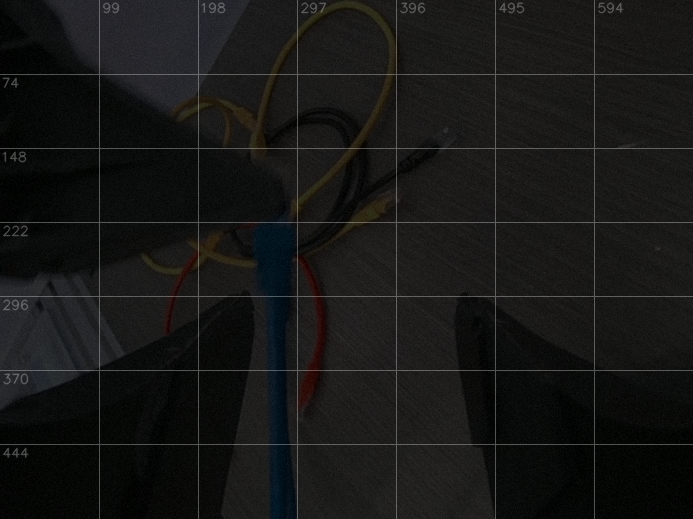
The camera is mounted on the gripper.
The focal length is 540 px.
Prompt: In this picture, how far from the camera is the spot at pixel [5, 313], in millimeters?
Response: 664 mm

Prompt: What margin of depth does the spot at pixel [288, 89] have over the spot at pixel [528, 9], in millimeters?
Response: 130 mm

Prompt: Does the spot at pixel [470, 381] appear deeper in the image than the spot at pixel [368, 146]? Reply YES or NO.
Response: NO

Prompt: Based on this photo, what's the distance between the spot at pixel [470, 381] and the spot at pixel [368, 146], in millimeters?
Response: 299 mm

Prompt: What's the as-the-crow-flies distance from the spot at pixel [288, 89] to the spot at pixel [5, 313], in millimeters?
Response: 457 mm

